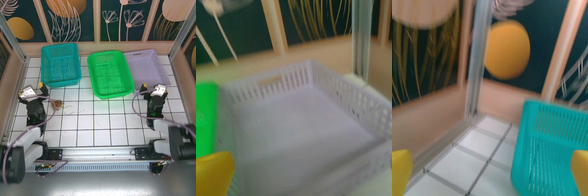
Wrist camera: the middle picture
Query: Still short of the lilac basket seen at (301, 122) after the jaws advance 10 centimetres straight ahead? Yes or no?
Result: Yes
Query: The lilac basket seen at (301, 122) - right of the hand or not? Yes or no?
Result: No
